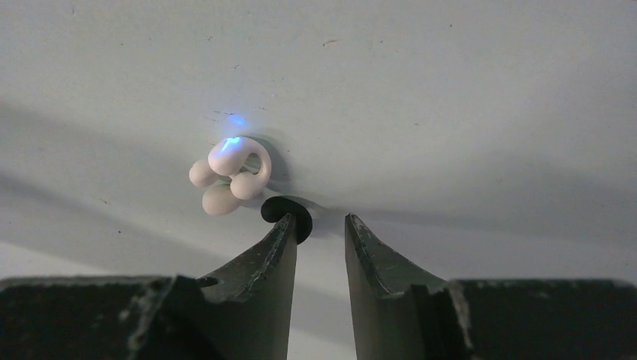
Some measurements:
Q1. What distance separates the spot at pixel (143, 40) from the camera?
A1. 114 mm.

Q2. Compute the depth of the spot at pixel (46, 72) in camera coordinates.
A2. 130 mm.

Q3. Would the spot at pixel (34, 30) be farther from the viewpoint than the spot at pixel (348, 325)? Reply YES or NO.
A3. NO.

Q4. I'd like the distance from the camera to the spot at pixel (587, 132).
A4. 109 mm.

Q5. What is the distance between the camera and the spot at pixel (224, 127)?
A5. 134 mm.

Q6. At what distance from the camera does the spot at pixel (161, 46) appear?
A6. 115 mm.

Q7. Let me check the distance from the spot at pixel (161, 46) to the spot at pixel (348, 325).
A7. 205 mm.

